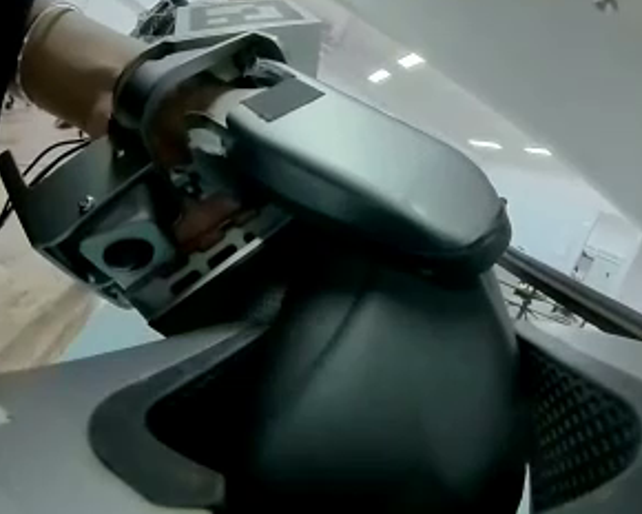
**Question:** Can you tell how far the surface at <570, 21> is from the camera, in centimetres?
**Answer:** Approximately 201.9 centimetres.

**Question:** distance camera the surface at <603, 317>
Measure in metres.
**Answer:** 0.656 metres from the camera.

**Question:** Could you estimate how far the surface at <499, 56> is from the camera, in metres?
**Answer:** Approximately 2.556 metres.

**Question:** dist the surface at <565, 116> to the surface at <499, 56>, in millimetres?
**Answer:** Close to 1110 millimetres.

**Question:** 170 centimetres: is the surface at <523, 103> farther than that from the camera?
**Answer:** yep

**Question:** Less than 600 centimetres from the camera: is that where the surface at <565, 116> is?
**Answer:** yep

